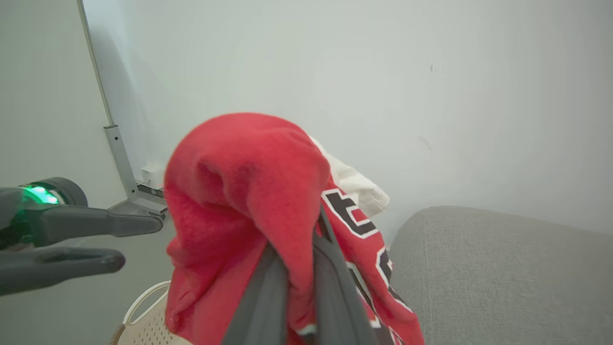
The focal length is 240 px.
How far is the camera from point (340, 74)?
571 mm

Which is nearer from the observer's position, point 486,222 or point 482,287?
point 482,287

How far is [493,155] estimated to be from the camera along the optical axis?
20.12 inches

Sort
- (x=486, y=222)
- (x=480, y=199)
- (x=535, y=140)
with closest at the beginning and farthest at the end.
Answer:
1. (x=486, y=222)
2. (x=535, y=140)
3. (x=480, y=199)

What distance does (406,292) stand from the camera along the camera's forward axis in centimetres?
33.2

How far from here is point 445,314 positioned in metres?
0.267

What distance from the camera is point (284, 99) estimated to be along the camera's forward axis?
65.4 centimetres

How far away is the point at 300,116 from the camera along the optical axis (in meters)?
0.656

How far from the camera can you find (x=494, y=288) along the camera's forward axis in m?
0.280

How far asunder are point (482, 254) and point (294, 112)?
519 millimetres

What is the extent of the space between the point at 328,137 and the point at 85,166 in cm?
79.3

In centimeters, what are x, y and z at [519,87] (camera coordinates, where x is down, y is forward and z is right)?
(-16.7, 44.7, 42.8)

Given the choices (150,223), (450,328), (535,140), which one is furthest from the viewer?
(535,140)

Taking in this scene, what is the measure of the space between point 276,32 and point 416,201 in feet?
1.865

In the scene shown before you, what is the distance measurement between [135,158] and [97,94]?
362 millimetres

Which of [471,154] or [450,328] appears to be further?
[471,154]

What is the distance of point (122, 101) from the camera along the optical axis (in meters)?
0.918

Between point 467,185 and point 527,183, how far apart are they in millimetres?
119

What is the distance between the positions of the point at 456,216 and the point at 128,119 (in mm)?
1163

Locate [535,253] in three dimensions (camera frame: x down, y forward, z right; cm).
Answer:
(11.7, 32.0, 33.2)

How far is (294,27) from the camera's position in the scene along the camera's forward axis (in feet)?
1.851

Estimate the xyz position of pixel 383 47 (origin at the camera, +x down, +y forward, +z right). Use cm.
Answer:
(-27.3, 51.2, 17.5)

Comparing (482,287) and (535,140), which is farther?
(535,140)
